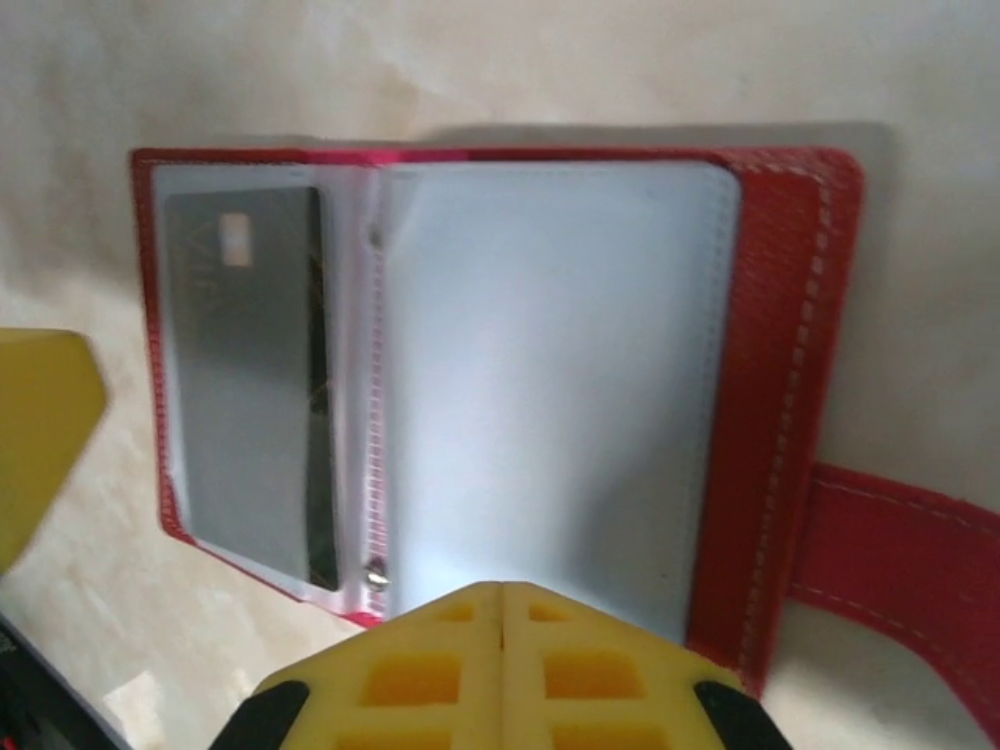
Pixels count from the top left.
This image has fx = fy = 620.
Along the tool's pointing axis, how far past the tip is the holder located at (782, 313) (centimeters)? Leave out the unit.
1.0
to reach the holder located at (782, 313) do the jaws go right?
Yes
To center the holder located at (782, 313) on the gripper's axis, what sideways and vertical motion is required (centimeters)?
3.8 to the right, then 4.5 up
